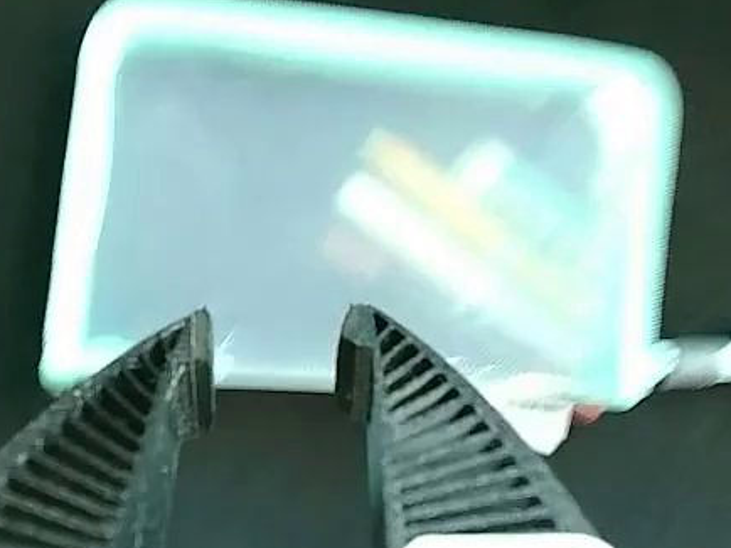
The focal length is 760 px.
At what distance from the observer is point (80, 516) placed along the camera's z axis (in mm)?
89

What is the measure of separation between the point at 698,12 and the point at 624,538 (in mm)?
200

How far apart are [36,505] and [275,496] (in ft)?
0.674

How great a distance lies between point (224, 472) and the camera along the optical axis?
28.9 cm

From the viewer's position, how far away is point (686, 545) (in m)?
0.259

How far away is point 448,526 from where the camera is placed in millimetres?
89

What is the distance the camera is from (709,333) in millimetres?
274

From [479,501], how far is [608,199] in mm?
214

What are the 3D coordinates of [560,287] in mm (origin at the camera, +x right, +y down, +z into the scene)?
(69, 5, 280)

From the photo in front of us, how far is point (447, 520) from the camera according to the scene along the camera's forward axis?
0.296ft

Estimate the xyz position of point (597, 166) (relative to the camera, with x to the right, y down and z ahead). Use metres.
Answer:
(0.085, -0.040, 0.289)

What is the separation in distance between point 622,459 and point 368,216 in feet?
0.402

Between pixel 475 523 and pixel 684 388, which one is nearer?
pixel 475 523

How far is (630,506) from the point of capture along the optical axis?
26.4 cm

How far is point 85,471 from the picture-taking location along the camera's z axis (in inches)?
3.78

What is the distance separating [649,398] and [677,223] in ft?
0.212

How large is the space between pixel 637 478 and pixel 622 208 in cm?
9.3

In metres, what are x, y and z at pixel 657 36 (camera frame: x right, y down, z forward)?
(0.114, -0.093, 0.307)

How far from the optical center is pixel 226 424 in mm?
291

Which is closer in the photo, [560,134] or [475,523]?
[475,523]

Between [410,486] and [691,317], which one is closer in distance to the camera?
[410,486]
